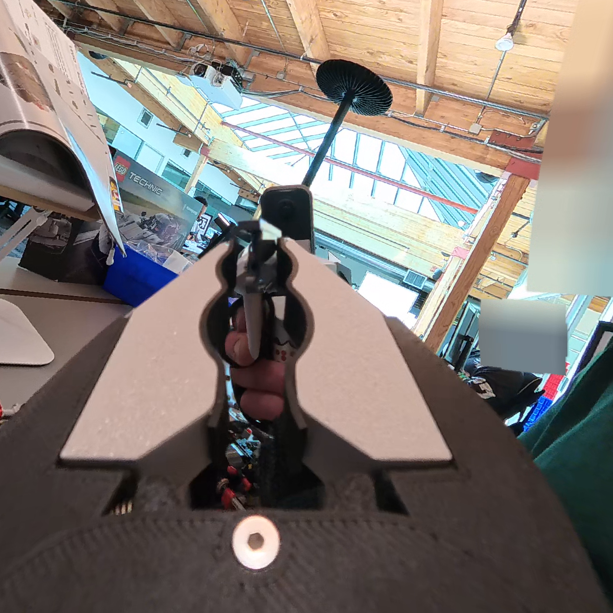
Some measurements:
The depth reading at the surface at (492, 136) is 416.2 cm.
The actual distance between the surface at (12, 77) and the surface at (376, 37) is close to 441.9 cm.
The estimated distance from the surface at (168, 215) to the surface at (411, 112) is 435.6 cm.
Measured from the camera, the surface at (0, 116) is 25.5 cm away.
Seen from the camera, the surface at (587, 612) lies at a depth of 5.4 cm.
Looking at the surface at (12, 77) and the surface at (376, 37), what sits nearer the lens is the surface at (12, 77).
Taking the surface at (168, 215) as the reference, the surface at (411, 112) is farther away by 353.8 cm.
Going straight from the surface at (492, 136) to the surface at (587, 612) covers 489.4 cm.
